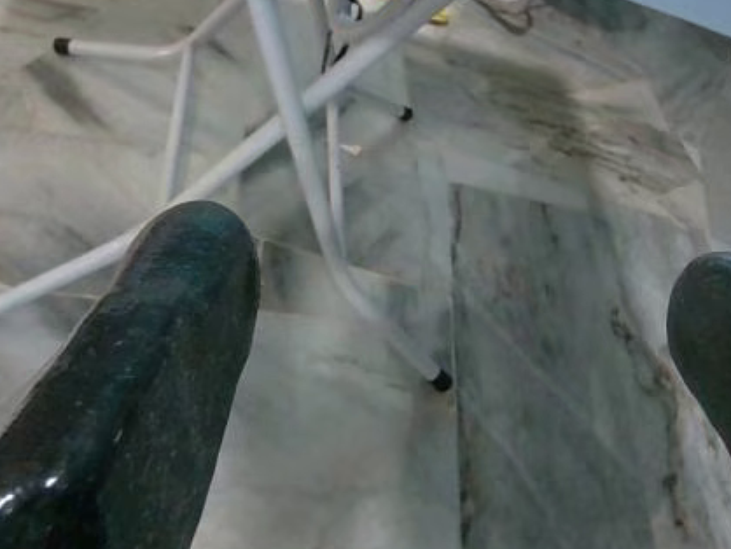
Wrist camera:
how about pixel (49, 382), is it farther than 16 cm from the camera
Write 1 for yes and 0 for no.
0
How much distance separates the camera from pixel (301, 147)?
72.0 cm
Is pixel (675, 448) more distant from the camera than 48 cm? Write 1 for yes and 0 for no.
1
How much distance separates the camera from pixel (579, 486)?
100.5 cm
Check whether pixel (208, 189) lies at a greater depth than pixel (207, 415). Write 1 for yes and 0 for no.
1
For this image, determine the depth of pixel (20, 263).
91.9 cm
